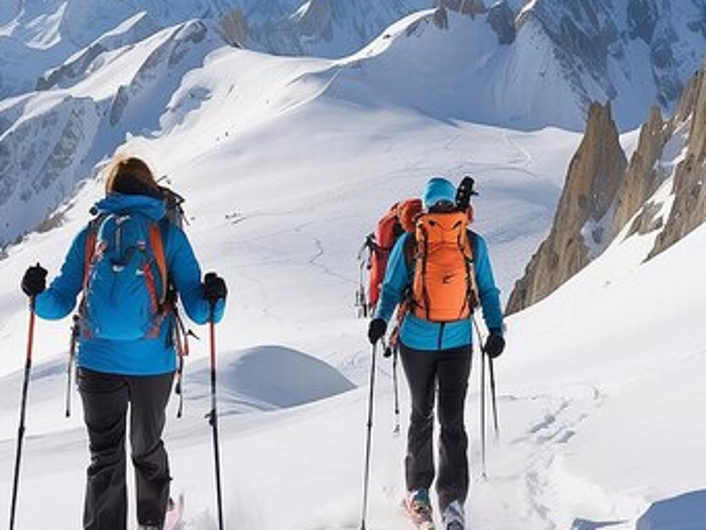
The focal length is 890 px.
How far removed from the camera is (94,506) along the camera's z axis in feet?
18.4

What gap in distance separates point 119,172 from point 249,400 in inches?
625

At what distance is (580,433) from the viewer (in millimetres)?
8929

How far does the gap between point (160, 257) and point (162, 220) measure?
243 mm

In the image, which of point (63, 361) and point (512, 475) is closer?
point (512, 475)

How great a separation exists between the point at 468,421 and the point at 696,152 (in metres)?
35.7

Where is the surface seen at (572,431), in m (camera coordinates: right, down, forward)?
(2.15, 1.63, 9.09)

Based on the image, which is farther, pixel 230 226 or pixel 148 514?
pixel 230 226

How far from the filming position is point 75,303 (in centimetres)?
588

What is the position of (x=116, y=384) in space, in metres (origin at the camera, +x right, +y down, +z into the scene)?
(-1.49, 0.75, 5.56)

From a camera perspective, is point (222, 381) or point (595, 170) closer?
point (222, 381)

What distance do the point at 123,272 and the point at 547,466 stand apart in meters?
4.58

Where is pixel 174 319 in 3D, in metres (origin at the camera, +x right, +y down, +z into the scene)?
(-1.17, 0.36, 5.78)

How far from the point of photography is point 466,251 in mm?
6713

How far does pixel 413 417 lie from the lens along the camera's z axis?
711 cm

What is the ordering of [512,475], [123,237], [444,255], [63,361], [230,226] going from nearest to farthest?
[123,237], [444,255], [512,475], [63,361], [230,226]

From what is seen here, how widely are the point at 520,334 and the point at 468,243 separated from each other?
1826 centimetres

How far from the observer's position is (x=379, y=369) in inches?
1095

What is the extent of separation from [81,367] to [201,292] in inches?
35.4

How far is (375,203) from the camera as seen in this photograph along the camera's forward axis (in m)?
73.8

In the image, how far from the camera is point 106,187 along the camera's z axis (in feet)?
18.5

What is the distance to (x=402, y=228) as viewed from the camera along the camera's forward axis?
719 centimetres

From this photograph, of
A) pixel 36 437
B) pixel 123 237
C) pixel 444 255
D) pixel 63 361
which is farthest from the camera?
pixel 63 361
